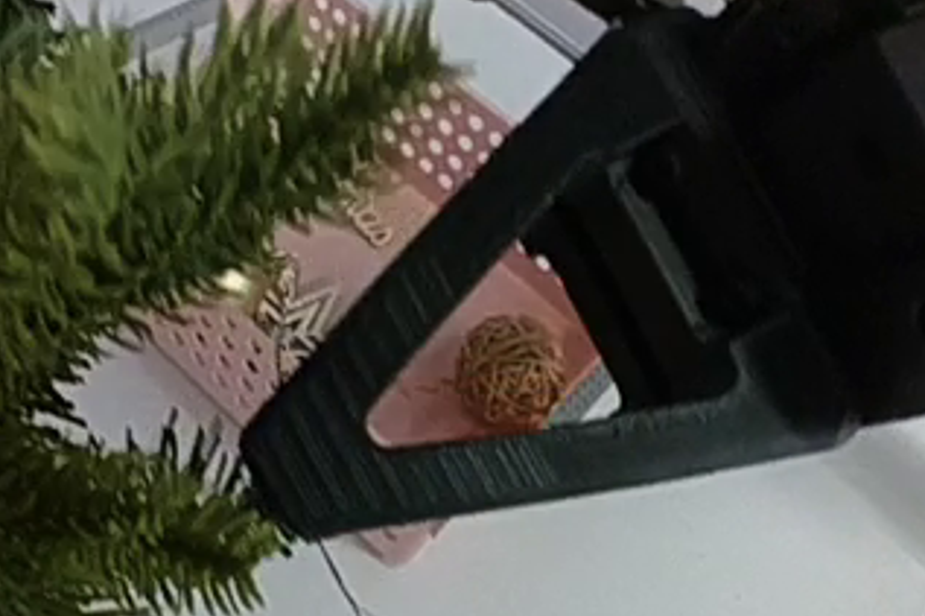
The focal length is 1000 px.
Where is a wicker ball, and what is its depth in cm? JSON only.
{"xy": [509, 369], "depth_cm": 48.3}
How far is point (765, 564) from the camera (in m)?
0.526
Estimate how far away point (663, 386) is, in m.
0.149
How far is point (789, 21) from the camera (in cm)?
13.1
